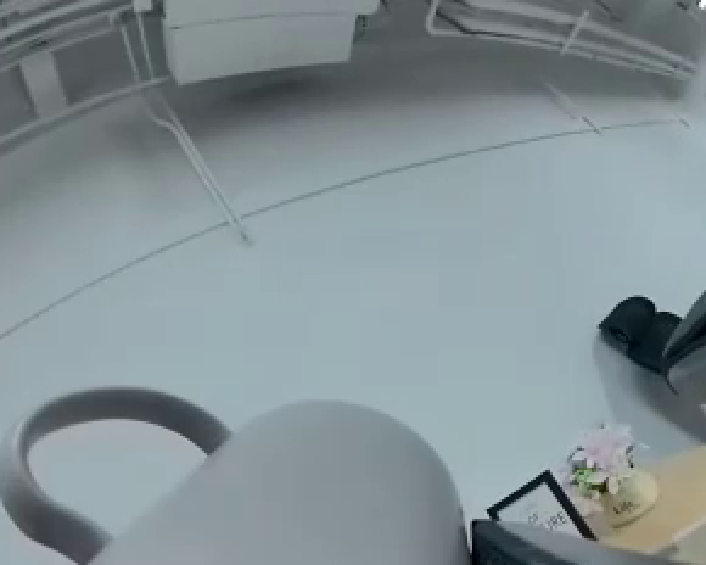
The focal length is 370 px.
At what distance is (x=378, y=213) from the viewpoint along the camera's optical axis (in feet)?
4.603

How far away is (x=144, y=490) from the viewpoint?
2.591ft

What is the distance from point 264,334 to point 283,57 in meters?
1.306

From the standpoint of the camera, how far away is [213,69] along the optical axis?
4.994ft

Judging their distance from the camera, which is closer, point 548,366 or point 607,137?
point 548,366

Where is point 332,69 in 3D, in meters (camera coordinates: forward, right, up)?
(2.075, -0.157, 1.233)

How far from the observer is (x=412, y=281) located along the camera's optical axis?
1.230 metres

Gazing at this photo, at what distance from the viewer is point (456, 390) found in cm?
100.8

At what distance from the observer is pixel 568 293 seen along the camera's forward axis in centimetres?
127.6

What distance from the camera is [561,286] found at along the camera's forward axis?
129.1 centimetres

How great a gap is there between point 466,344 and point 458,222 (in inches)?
21.44

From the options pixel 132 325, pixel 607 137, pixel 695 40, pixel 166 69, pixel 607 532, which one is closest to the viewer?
pixel 607 532

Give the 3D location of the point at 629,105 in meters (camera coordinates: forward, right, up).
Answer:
(2.708, 2.431, 1.770)

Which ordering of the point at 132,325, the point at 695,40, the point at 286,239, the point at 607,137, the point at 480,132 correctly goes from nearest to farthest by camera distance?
the point at 132,325 → the point at 286,239 → the point at 480,132 → the point at 607,137 → the point at 695,40

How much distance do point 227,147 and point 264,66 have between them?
424mm

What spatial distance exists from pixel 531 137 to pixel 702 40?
4.285m

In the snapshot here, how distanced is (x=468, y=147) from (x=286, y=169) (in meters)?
0.896

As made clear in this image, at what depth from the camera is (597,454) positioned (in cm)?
47.8

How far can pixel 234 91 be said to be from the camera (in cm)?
183.7

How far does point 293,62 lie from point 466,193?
101.5cm

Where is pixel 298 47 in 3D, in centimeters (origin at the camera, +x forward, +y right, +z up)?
(162.7, -28.5, 107.7)

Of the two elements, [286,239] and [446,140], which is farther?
[446,140]

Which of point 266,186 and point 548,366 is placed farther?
point 266,186
